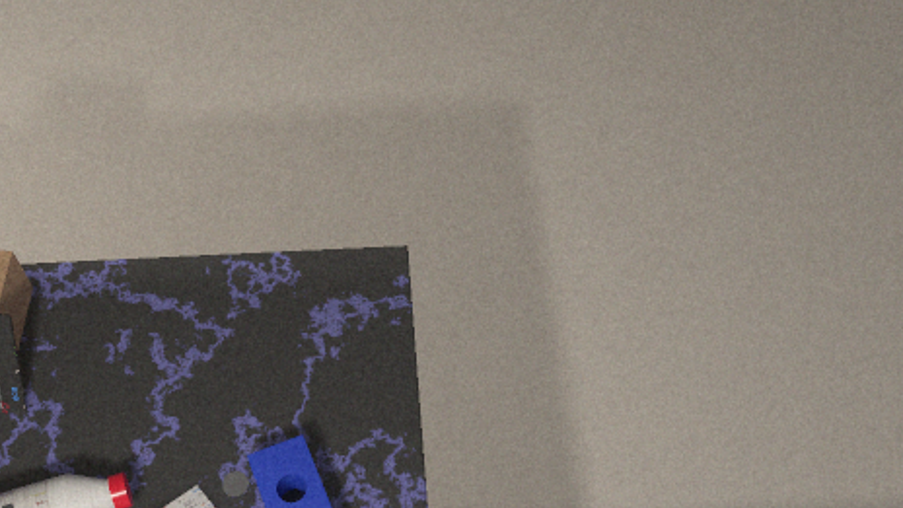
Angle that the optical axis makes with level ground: 56°
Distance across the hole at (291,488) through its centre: 25 mm
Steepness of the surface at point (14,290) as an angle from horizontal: 90°
